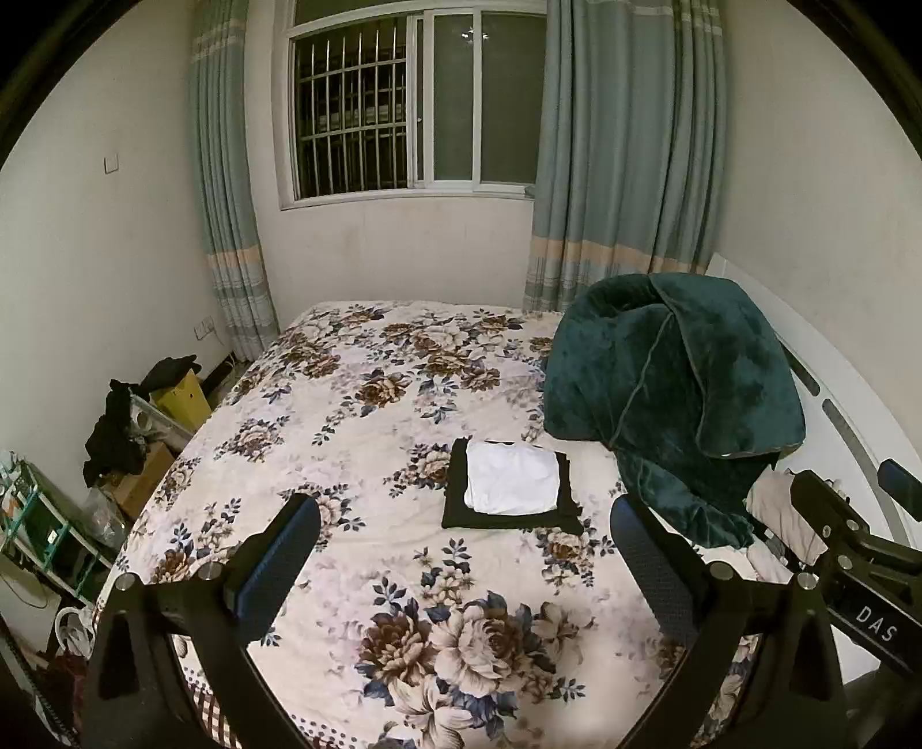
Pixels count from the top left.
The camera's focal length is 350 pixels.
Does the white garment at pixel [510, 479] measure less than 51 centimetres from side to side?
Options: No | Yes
Yes
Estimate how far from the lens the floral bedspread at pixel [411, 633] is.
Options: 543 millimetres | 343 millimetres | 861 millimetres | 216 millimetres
543 millimetres
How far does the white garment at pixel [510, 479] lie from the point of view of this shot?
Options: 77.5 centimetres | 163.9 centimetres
77.5 centimetres
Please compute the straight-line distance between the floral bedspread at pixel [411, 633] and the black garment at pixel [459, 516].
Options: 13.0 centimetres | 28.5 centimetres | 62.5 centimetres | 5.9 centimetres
28.5 centimetres
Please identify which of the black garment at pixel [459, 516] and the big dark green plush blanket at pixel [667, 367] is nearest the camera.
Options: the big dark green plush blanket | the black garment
the black garment
